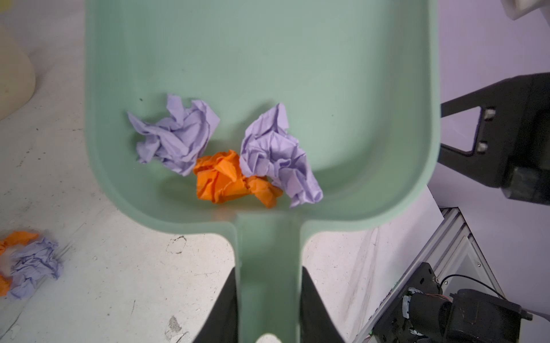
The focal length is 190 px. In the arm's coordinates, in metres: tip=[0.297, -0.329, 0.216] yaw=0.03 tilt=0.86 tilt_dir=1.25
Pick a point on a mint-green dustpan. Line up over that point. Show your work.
Mint-green dustpan: pixel (268, 59)
Where the gripper would land: (268, 280)
Error right in the picture ~ -0.011 m
Error up in the picture ~ 0.098 m
Picture right, in the arm's axes = (cos(yaw), sin(yaw)) = (cos(0.03), sin(0.03)) = (1.000, 0.030)
Picture up, in the arm's axes = (-sin(yaw), cos(yaw)) = (-0.030, 1.000)
Move = error right * picture right + error up * picture up = -0.011 * (1.000, 0.030) + 0.098 * (-0.030, 1.000) = (-0.014, 0.098) m
Target = tip + move = (0.297, -0.329) + (-0.014, 0.098) = (0.283, -0.231) m
Distance to move = sqrt((-0.014)**2 + 0.098**2) = 0.099 m
Already lined up (within 0.02 m)? 0.099 >= 0.02, so no
